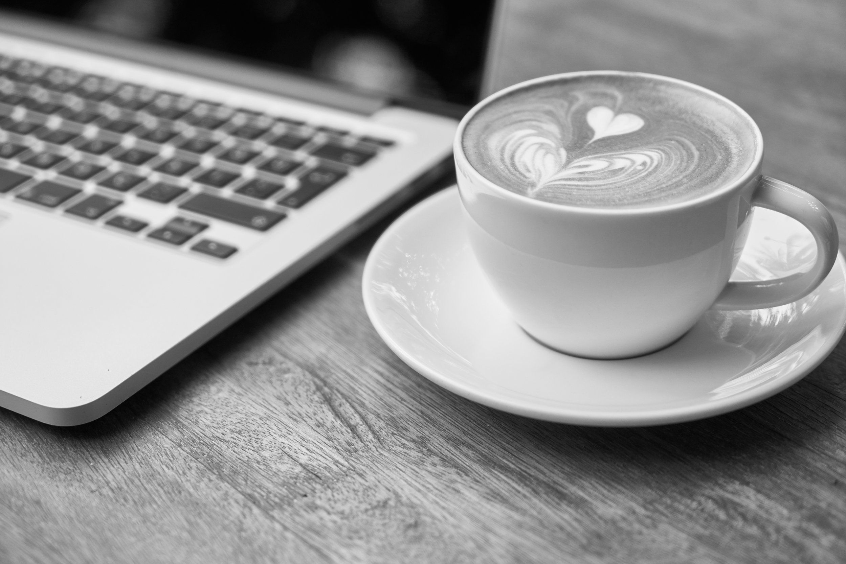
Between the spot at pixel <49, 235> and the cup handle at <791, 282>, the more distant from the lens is the spot at pixel <49, 235>.
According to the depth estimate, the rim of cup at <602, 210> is 35 cm from the camera.
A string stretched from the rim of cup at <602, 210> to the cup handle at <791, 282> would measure 8 cm.
